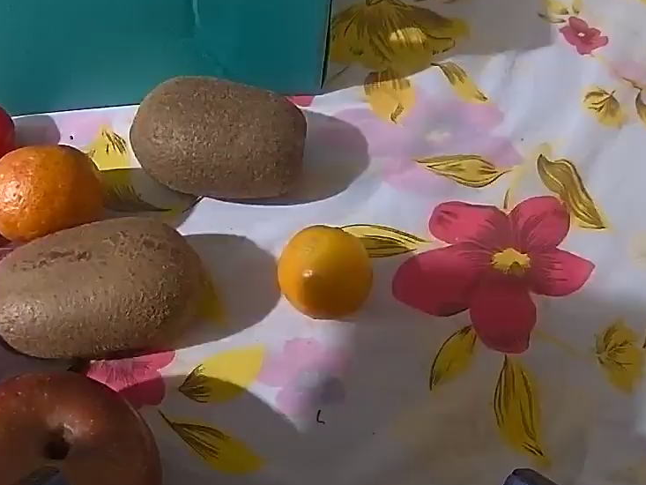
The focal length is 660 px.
Prompt: If motion from the red apple @ (x=65, y=421)'s position to the small orange fruit @ (x=325, y=265)'s position continued one more equal step, would it end up to the right or left of the small orange fruit @ (x=325, y=265)?
Response: right

Prompt: If the photo were a map with north at the top, would the small orange fruit @ (x=325, y=265) be north of the red apple @ (x=65, y=421)?
Response: yes

Prompt: Taking image rows numbered from the top, is the row of the small orange fruit @ (x=325, y=265) minus the row of the red apple @ (x=65, y=421) positive or negative?
Response: negative

Prompt: Were the wrist camera rolled upside down about its lens axis, would the small orange fruit @ (x=325, y=265) show up to the right or left of the red apple @ (x=65, y=421)?
Response: left

